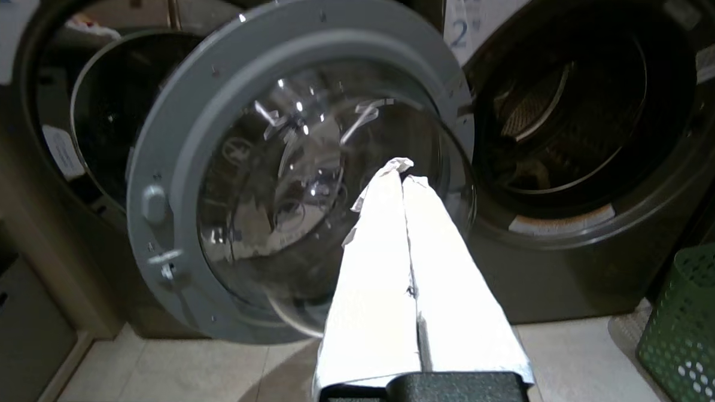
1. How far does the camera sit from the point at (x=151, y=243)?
45.5cm
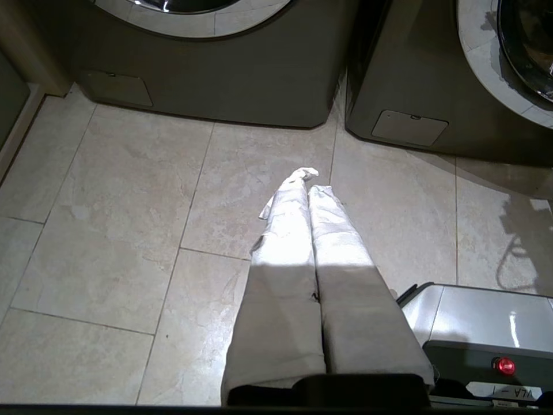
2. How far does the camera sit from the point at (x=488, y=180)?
102.2cm
